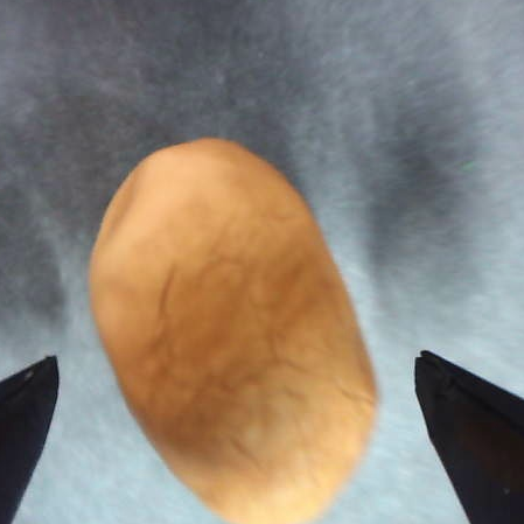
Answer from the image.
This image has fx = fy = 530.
> Which one, up or down in the camera frame, makes the tool point straight at the potato?
Up.
